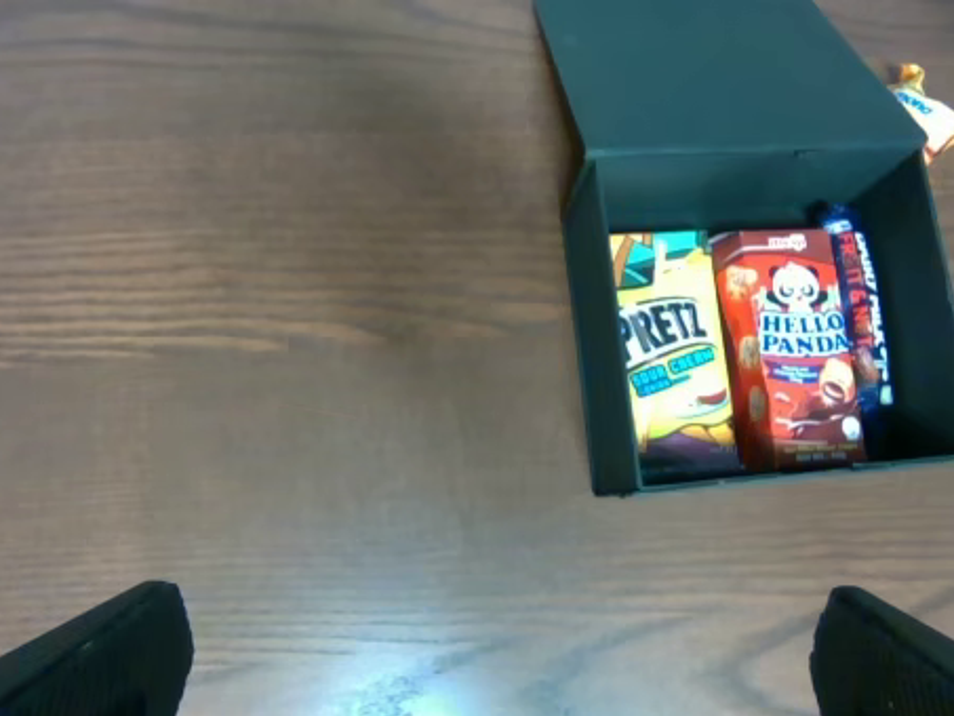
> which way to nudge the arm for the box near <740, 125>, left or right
right
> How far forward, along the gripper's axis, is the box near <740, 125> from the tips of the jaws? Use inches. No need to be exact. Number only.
14
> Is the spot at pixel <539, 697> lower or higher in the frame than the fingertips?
lower
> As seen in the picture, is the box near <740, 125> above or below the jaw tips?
above
